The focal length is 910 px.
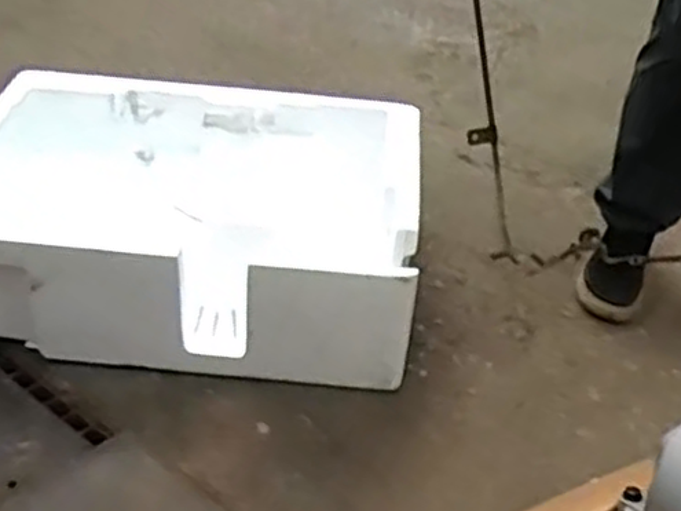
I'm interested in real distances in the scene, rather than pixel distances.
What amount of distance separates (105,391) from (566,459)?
671 millimetres

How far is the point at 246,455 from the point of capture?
4.116 ft

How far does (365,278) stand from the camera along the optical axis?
1277 mm

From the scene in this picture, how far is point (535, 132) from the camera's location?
2133 mm

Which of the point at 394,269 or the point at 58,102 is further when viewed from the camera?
the point at 58,102

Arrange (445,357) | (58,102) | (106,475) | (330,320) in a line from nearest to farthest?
(106,475) < (330,320) < (445,357) < (58,102)

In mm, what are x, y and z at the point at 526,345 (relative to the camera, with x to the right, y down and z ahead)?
(302, 148, 1484)

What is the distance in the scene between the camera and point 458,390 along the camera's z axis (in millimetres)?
1383

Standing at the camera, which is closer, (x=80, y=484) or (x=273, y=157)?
(x=80, y=484)

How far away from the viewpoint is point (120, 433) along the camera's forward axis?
1.230 m

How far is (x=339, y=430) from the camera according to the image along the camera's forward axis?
1.308 metres

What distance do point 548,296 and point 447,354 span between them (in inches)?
10.99

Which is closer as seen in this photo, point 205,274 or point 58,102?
point 205,274

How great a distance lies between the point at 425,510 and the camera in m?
1.192

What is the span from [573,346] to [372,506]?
0.485m

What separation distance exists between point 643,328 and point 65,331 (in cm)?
94.5

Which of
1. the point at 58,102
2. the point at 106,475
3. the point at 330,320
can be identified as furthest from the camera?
the point at 58,102

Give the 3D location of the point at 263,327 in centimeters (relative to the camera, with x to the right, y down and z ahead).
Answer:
(-11.0, 10.5, 130.6)

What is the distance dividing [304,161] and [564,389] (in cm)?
63.6

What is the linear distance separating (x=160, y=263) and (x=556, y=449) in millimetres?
619

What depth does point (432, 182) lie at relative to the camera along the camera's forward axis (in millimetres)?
1885

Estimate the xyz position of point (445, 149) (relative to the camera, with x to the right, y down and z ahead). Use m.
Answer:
(0.222, -0.218, 1.985)

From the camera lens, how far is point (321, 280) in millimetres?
1268
